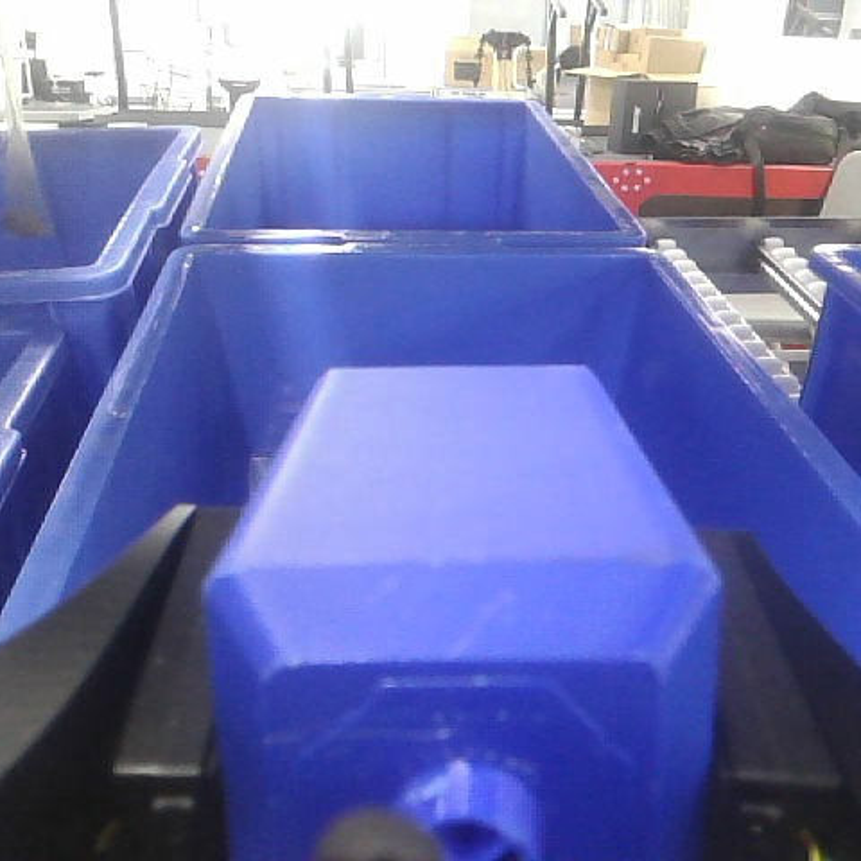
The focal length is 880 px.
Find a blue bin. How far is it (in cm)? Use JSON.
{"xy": [325, 169], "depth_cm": 105.2}
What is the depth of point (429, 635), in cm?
6.8
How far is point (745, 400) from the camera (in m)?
0.488
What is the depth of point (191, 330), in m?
0.559
